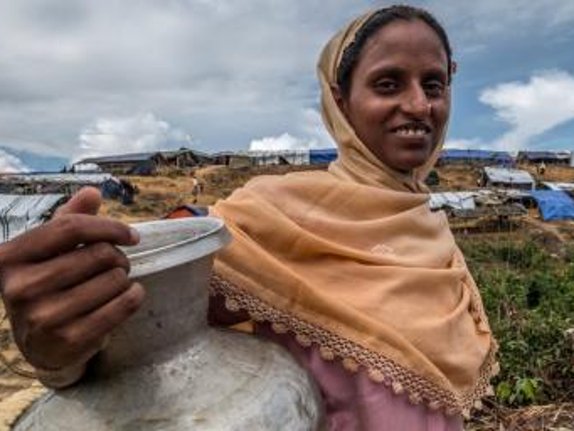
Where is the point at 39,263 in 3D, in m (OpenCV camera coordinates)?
(-0.35, 0.07, 0.73)

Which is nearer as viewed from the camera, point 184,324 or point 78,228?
point 78,228

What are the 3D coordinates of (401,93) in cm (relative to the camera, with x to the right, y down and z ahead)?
(33, -35, 138)

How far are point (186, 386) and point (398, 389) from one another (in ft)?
1.68

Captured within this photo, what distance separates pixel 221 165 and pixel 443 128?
43.8m

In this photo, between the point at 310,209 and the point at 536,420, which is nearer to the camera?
the point at 310,209

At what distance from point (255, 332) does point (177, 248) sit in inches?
18.4

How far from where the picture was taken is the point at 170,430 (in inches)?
33.0

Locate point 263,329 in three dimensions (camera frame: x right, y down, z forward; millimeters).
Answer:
(-57, 290, 1247)

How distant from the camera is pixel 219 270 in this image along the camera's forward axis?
1.17m

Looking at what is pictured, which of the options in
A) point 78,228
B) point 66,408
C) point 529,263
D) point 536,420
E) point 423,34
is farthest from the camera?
point 529,263

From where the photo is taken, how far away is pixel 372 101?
1.39 m

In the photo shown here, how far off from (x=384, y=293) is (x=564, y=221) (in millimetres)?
30353

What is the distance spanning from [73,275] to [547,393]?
4228mm

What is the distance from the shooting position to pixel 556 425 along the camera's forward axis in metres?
3.33

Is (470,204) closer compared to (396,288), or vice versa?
(396,288)

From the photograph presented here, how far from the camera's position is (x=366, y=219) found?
4.62 feet

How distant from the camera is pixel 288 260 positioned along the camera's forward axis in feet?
4.07

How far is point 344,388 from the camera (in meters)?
1.20

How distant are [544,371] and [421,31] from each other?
11.7ft

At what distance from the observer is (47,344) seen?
0.76 m

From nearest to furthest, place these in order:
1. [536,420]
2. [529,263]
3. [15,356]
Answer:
1. [536,420]
2. [15,356]
3. [529,263]

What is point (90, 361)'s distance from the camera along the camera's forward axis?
0.92 m
